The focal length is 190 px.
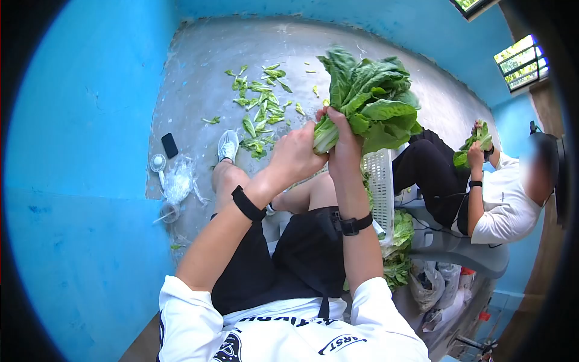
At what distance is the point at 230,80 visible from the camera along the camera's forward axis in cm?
99.6

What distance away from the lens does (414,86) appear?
4.772 ft

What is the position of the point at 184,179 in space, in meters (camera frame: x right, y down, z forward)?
(-0.522, -0.012, 0.845)

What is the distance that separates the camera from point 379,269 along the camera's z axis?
13.04 inches

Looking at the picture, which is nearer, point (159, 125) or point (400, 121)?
point (400, 121)

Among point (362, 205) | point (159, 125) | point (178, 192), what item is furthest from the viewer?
point (159, 125)

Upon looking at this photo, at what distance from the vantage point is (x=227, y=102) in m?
0.983

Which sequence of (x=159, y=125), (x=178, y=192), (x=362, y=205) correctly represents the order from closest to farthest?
(x=362, y=205)
(x=178, y=192)
(x=159, y=125)

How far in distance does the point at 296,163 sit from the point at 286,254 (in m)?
0.289

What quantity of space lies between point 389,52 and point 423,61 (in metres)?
0.812

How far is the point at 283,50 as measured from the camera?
107.8 centimetres

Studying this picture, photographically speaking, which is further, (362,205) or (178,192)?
(178,192)

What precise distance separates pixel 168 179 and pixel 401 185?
1.298m

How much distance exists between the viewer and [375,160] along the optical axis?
0.909m

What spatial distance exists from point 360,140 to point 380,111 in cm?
7.4

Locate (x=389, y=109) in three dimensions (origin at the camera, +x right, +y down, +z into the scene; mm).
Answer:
(151, -106, 227)

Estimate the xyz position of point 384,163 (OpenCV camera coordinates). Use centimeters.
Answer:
(48.8, -9.3, 83.3)

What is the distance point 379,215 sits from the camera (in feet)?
2.882

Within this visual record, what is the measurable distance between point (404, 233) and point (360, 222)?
64.4cm

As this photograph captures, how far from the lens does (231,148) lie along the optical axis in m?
0.876

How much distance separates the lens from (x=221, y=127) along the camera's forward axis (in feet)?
3.163

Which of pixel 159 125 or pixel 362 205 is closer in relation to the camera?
pixel 362 205

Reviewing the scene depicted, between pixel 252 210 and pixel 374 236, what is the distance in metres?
0.235
